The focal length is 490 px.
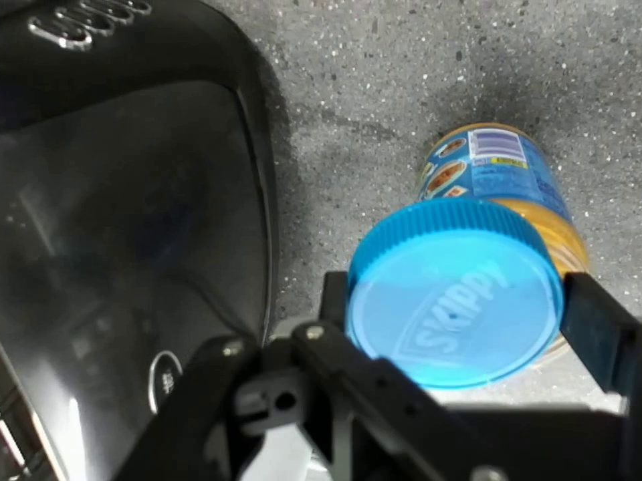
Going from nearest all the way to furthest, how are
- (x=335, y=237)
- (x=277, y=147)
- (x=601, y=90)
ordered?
(x=601, y=90), (x=277, y=147), (x=335, y=237)

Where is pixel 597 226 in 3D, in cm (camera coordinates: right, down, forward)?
(16.9, -0.9, 28.7)

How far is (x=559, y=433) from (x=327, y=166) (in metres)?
0.234

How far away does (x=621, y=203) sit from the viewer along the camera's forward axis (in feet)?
0.907

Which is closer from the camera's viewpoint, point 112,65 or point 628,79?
point 112,65

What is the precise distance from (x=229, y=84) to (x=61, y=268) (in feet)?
0.384

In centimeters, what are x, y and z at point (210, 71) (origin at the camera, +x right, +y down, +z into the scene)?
(-4.9, -7.6, 22.5)

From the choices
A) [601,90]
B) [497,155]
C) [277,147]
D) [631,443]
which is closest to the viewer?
[631,443]

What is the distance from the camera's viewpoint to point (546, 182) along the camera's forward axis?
0.690ft

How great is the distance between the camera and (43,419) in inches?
6.76

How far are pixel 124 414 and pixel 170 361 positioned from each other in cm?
2.7

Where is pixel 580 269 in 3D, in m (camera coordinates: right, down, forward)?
(0.096, 0.011, 0.174)

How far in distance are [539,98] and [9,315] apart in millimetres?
252

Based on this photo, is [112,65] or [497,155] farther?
[497,155]

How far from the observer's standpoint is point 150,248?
20.1cm

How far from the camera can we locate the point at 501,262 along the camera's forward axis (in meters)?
0.144

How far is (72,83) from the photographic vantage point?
171 millimetres

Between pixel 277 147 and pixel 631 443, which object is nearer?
pixel 631 443

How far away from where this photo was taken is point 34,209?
0.158 m

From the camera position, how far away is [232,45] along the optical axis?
9.76 inches

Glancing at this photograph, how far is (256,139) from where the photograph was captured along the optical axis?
0.262 metres

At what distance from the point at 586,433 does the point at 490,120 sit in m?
0.213

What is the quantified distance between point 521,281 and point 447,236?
0.092 ft
